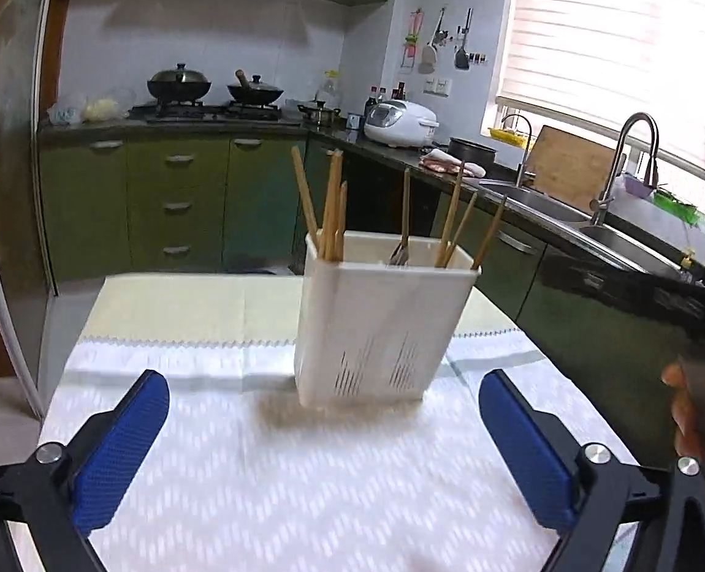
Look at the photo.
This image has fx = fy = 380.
white patterned tablecloth visible: Y
sensor-to-white slotted utensil holder distance: 0.299 m
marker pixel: marker not found
the surface at (x=426, y=204) observed depth: 1.213 m
the surface at (x=380, y=326) observed depth: 0.305 m
pixel of the pale yellow cloth: (x=198, y=303)
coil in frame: N
